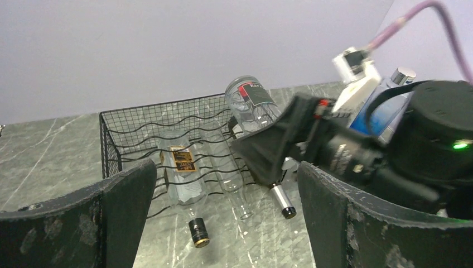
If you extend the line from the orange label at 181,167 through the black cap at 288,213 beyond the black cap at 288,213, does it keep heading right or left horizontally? Right.
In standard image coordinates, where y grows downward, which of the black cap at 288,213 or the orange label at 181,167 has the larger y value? The black cap.
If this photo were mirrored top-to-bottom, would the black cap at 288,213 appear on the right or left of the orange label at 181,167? Right.
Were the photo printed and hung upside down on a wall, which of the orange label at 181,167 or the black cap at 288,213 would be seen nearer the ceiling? The black cap.
